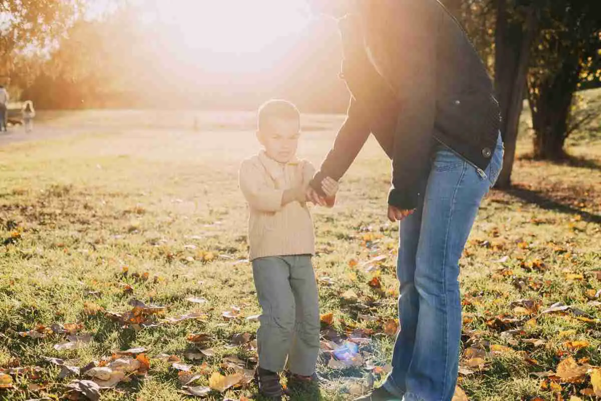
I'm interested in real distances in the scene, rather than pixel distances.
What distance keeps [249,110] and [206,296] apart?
191 ft

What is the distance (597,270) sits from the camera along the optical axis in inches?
221

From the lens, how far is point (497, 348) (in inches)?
145

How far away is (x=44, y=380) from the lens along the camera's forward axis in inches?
125

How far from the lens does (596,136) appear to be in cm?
2309

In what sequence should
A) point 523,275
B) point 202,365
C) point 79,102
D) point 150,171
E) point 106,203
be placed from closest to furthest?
point 202,365, point 523,275, point 106,203, point 150,171, point 79,102

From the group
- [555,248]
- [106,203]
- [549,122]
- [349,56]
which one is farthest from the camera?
[549,122]

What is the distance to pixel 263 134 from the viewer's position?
312cm

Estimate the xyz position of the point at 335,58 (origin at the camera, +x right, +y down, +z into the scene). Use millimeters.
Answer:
(1854, -7563, 30500)

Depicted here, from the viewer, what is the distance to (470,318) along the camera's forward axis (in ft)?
14.0

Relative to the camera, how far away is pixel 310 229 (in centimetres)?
319

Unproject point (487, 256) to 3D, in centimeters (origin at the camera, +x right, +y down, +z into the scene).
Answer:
(206, 62, 631)

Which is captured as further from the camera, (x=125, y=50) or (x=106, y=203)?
(x=125, y=50)

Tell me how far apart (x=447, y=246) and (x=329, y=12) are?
1.21 m

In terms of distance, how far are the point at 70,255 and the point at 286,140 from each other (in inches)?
153

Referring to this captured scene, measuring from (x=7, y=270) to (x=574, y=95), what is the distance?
1835cm

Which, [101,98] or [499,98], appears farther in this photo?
[101,98]

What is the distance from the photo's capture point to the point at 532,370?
11.3 ft

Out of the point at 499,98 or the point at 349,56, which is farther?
the point at 499,98

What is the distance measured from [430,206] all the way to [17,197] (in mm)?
8553

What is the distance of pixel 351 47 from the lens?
276cm

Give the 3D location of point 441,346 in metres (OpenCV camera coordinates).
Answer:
(0.66, 0.68, 2.67)

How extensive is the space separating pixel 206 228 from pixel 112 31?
231 inches
